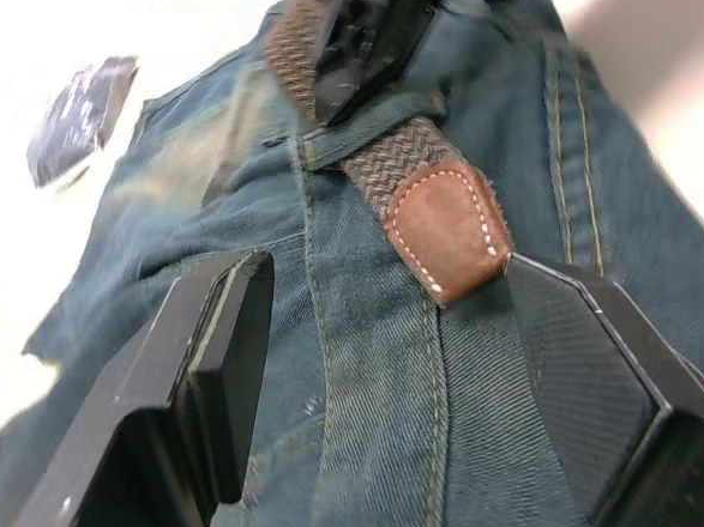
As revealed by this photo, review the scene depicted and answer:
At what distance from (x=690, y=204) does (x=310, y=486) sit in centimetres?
13.7

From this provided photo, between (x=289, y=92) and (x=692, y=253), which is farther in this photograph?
(x=289, y=92)

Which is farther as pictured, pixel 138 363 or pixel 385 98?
pixel 385 98

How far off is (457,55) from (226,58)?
0.762 ft

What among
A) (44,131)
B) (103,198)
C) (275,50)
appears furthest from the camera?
(44,131)

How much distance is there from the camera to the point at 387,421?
128 mm

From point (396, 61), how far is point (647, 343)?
11.5 cm

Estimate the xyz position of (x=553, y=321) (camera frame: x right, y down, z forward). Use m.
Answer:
(0.035, 0.010, 0.083)

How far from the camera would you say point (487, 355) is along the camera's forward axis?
12.6 cm

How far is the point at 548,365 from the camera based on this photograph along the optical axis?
0.087 m

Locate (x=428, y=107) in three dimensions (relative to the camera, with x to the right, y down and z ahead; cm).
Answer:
(2.5, -5.2, 15.7)

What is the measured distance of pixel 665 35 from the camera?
0.579 feet

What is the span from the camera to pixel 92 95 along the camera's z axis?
0.582 m

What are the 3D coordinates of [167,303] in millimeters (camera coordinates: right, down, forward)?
(-28, 6, 73)

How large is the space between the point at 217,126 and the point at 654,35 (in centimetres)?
23.2

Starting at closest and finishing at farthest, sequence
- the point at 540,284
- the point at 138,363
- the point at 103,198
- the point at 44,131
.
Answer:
the point at 138,363 → the point at 540,284 → the point at 103,198 → the point at 44,131

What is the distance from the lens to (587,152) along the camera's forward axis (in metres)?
0.144

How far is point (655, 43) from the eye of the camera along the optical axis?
177mm

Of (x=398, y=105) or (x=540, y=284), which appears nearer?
(x=540, y=284)

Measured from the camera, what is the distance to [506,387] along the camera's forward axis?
119 mm

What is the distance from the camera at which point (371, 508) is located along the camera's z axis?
4.66 inches

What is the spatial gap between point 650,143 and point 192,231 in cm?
21.1

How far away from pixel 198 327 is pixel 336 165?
0.110m
